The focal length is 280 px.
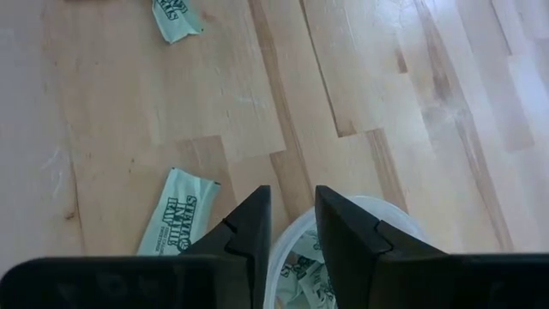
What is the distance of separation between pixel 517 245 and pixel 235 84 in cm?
28.1

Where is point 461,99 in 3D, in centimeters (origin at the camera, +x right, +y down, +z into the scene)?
(17.6, -5.0, 25.8)

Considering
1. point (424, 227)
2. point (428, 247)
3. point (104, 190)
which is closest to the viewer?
point (428, 247)

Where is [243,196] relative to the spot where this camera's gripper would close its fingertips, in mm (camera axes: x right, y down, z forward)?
(-30, 10, 76)

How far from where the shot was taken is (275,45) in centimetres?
21.2

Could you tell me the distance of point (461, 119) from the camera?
0.254 meters

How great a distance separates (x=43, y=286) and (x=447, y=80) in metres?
0.306

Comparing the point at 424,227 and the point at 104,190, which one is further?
the point at 424,227

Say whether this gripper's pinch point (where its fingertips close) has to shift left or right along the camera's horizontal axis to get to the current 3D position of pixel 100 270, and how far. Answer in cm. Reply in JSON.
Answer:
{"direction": "left", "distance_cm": 3.2}

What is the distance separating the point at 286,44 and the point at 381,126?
10.0 cm

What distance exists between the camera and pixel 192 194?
174mm

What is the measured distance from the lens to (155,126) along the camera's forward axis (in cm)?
17.7

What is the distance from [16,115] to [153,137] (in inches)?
2.89

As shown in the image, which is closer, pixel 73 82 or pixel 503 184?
pixel 73 82

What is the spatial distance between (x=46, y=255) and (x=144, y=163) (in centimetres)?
6.9

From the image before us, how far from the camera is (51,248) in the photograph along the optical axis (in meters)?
0.150

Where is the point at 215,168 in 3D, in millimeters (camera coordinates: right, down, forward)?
(-38, 10, 183)

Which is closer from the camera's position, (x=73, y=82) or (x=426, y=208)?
(x=73, y=82)

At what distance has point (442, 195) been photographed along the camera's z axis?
0.762 feet

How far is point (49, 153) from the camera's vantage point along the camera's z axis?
15.8 cm

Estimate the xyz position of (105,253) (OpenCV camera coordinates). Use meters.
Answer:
(-0.095, 0.057, 0.157)

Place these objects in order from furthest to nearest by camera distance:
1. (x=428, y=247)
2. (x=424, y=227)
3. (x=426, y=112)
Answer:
(x=426, y=112), (x=424, y=227), (x=428, y=247)

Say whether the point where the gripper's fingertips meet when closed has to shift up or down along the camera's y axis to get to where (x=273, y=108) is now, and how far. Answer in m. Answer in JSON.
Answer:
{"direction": "up", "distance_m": 0.051}

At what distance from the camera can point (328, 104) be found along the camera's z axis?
0.710 feet

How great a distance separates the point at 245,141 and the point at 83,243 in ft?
0.367

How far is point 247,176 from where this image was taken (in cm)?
18.9

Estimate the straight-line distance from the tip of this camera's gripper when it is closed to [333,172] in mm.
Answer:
104
